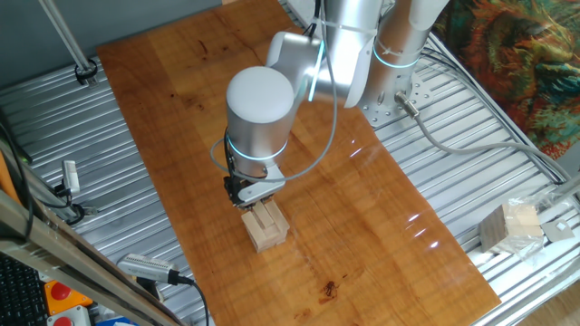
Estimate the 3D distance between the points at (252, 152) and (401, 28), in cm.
54.6
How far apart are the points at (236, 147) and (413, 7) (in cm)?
52.9
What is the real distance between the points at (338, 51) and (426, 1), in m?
0.361
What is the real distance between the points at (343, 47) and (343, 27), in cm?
2.9
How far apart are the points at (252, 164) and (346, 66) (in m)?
0.217
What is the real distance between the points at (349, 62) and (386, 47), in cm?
45.3
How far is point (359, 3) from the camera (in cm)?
60.3
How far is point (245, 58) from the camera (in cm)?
56.4
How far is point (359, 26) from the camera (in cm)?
62.0
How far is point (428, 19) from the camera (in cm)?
93.9
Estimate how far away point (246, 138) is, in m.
0.607
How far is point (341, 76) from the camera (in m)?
0.645
